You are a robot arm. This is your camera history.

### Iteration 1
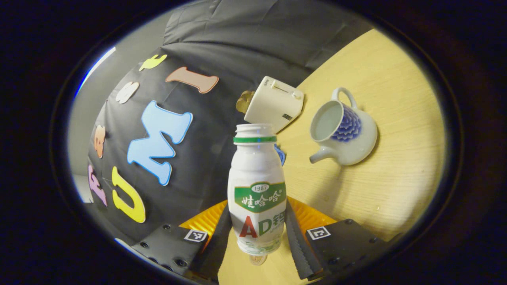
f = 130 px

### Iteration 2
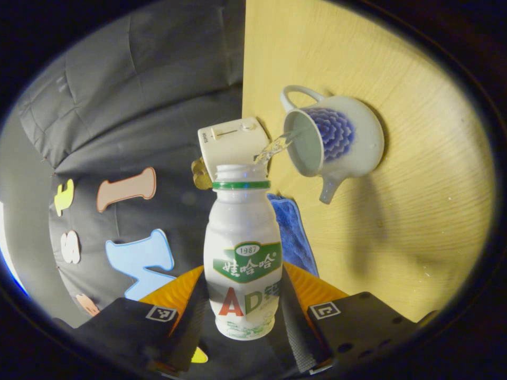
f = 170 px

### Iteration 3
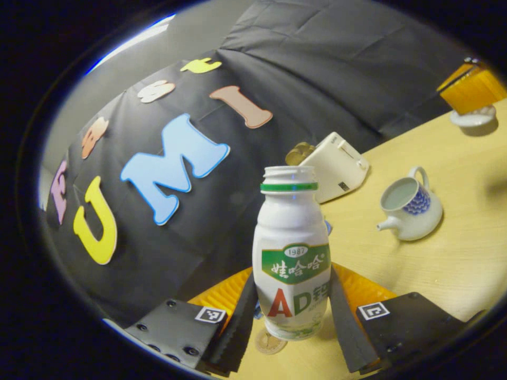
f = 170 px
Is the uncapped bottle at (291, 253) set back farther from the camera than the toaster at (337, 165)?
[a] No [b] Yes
[a] No
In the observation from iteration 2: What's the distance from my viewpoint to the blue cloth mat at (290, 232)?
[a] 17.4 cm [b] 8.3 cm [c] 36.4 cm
[c] 36.4 cm
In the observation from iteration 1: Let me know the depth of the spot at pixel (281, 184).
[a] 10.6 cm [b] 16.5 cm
[a] 10.6 cm
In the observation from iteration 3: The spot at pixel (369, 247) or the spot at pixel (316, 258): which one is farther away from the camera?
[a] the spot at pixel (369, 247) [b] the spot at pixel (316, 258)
[a] the spot at pixel (369, 247)
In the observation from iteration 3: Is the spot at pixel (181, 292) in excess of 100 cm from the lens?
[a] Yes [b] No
[b] No
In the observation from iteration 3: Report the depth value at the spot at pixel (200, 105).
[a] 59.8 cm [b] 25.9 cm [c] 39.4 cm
[a] 59.8 cm
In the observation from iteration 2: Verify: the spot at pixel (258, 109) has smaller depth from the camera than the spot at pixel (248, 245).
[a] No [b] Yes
[a] No
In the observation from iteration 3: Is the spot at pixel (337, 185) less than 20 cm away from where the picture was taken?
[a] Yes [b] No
[b] No
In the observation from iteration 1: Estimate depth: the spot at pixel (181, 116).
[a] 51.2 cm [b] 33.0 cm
[a] 51.2 cm
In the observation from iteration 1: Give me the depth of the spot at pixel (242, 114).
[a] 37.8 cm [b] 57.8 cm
[b] 57.8 cm
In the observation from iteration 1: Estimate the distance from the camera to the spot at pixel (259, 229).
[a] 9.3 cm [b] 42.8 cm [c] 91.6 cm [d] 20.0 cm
[a] 9.3 cm
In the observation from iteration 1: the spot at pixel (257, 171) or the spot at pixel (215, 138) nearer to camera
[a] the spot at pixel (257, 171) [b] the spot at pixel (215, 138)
[a] the spot at pixel (257, 171)
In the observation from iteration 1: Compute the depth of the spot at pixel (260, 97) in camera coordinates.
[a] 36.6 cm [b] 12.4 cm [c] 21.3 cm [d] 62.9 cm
[a] 36.6 cm
